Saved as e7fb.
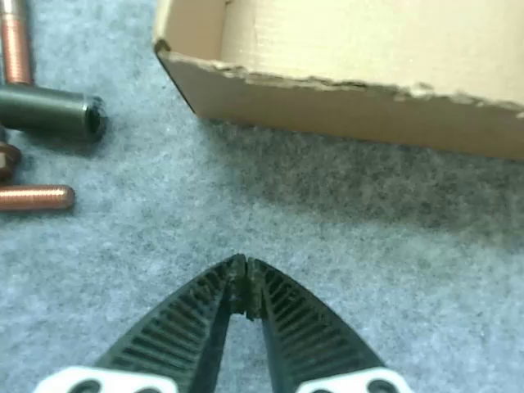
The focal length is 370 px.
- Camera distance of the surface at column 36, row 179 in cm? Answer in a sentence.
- The surface at column 36, row 179 appears at a camera distance of 14.4 cm.
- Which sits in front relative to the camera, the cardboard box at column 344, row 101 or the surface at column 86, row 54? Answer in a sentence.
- Between the cardboard box at column 344, row 101 and the surface at column 86, row 54, the one that comes first in depth is the cardboard box at column 344, row 101.
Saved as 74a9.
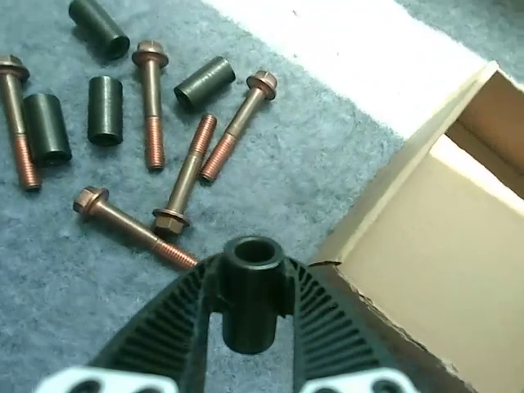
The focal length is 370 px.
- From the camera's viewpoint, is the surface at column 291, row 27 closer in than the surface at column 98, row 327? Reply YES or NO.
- NO
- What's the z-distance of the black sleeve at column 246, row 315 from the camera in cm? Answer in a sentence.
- In camera coordinates, the black sleeve at column 246, row 315 has a depth of 11.4 cm.
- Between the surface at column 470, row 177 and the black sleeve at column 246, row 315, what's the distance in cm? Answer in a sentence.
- The estimated distance from the black sleeve at column 246, row 315 to the surface at column 470, row 177 is 19.9 cm.
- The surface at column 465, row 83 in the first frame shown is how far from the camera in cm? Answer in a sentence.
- The z-distance from the camera to the surface at column 465, row 83 in the first frame shown is 14.7 cm.
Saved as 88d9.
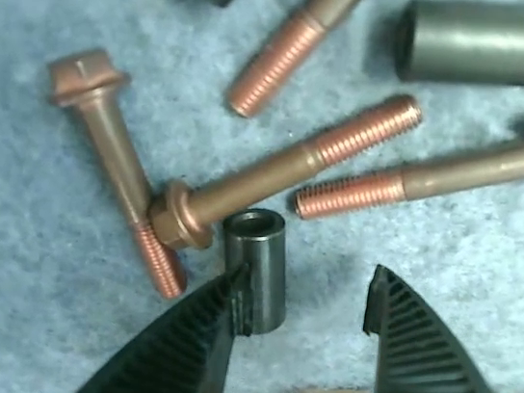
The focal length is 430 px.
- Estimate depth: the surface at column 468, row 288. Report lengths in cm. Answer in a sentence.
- From the viewpoint of this photo, the surface at column 468, row 288 is 13.2 cm away.
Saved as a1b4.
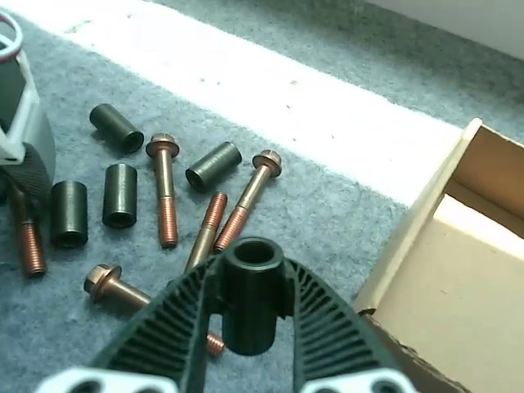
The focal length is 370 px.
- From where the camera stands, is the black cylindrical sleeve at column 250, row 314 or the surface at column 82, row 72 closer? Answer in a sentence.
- Weighing the black cylindrical sleeve at column 250, row 314 against the surface at column 82, row 72 for camera distance, the nearer is the black cylindrical sleeve at column 250, row 314.
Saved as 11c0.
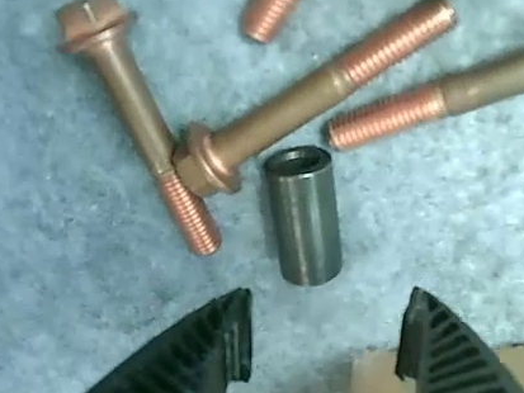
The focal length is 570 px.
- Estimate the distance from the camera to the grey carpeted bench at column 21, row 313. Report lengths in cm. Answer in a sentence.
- Measured from the camera, the grey carpeted bench at column 21, row 313 is 19.6 cm away.
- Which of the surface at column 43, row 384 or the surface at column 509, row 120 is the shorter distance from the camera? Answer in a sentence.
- Of the surface at column 509, row 120 and the surface at column 43, row 384, the one nearer the lens is the surface at column 509, row 120.
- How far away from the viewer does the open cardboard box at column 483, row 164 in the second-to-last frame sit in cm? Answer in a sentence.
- The distance from the camera to the open cardboard box at column 483, row 164 in the second-to-last frame is 24.5 cm.
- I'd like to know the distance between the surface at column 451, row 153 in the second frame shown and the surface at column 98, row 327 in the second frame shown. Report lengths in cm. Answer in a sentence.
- The surface at column 451, row 153 in the second frame shown and the surface at column 98, row 327 in the second frame shown sit about 23.6 cm from each other.
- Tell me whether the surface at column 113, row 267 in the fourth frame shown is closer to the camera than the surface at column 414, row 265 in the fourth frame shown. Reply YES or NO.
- YES
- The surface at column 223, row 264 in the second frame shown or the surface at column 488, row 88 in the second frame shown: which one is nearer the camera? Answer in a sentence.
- For the surface at column 223, row 264 in the second frame shown versus the surface at column 488, row 88 in the second frame shown, closer to the camera is the surface at column 223, row 264 in the second frame shown.
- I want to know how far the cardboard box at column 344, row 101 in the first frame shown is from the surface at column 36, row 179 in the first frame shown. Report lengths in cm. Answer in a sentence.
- The vector from the cardboard box at column 344, row 101 in the first frame shown to the surface at column 36, row 179 in the first frame shown has a length of 12.0 cm.
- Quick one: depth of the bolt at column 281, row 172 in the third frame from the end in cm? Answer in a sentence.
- By my estimate, the bolt at column 281, row 172 in the third frame from the end is 11.2 cm from the camera.
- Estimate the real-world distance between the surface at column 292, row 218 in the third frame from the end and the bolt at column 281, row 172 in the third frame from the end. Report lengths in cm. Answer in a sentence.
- Taking depth into account, the surface at column 292, row 218 in the third frame from the end and the bolt at column 281, row 172 in the third frame from the end are 2.0 cm apart.
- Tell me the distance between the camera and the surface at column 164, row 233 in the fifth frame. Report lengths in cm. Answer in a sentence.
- Looking through the camera, the surface at column 164, row 233 in the fifth frame is about 17.2 cm away.
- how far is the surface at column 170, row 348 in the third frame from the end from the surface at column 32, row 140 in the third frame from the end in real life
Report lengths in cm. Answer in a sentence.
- Between the surface at column 32, row 140 in the third frame from the end and the surface at column 170, row 348 in the third frame from the end, the distance is 7.4 cm.
